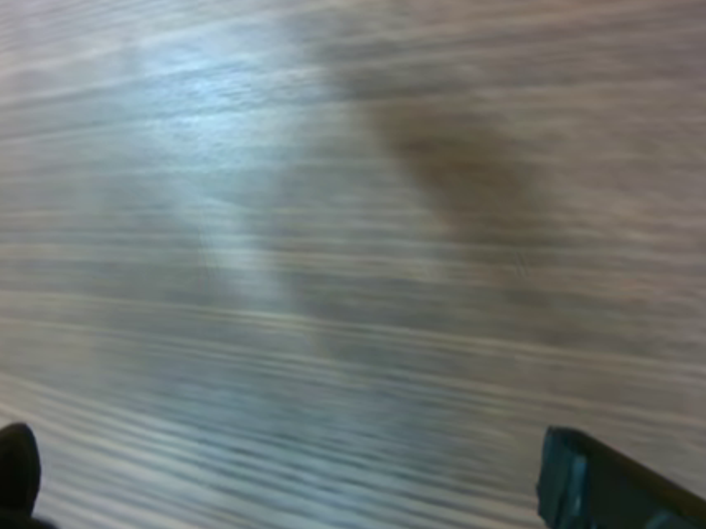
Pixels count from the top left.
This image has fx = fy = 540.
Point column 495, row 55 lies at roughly 13.8 cm from the camera.
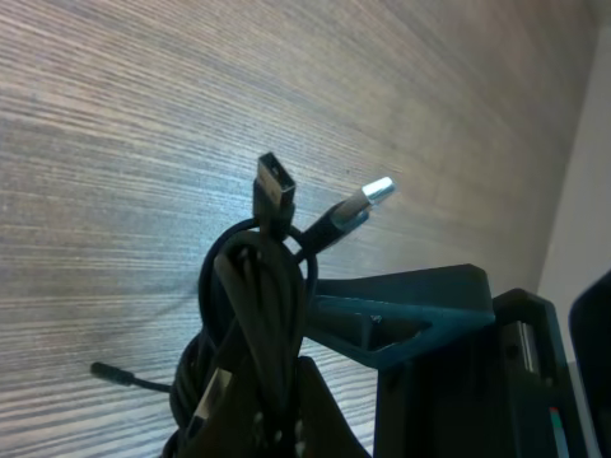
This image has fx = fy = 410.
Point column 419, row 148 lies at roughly 40.2 cm from the camera.
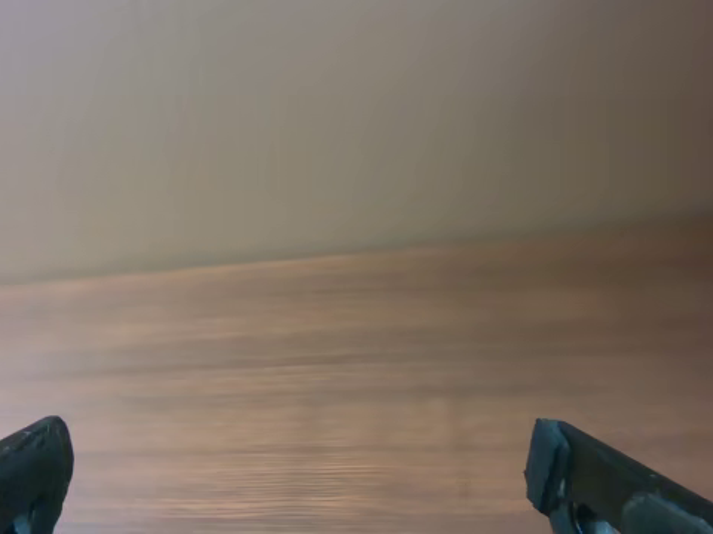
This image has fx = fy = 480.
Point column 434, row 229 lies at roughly 62.8 cm from the camera.
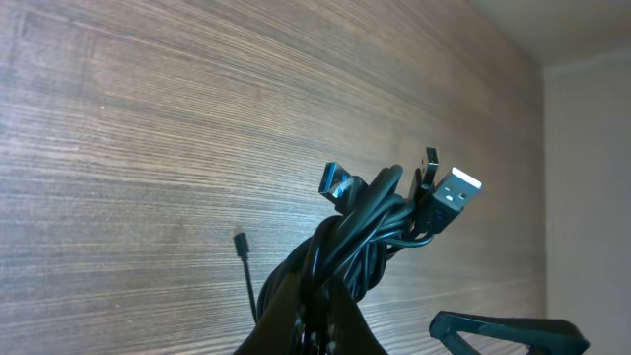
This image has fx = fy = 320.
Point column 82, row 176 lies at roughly 21.6 cm from the camera.
